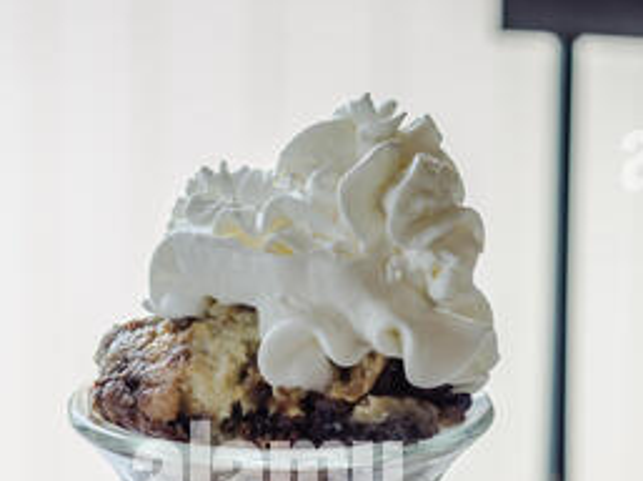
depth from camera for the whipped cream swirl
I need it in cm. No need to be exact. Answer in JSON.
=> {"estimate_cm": 66}
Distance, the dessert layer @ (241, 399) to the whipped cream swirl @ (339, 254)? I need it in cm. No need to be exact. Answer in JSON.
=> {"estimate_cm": 4}
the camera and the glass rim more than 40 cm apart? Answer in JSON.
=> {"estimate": true}
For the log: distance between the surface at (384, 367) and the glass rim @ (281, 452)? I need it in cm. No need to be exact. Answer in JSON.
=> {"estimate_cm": 4}
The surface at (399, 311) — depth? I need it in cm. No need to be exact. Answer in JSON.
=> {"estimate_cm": 65}
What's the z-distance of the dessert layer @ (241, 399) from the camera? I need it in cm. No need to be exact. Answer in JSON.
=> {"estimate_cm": 66}
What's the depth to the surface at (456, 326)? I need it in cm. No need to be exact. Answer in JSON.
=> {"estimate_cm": 66}
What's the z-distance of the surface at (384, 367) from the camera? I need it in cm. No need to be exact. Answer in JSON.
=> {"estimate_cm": 66}
